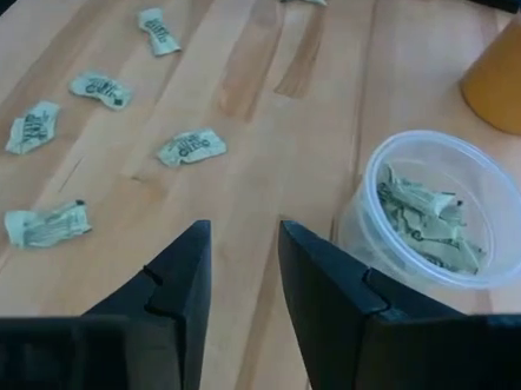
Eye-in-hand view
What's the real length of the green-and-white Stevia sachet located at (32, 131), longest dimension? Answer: 5.2 centimeters
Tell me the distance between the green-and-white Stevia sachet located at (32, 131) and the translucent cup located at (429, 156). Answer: 30.2 centimeters
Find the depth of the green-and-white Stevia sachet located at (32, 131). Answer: 31.0 centimeters
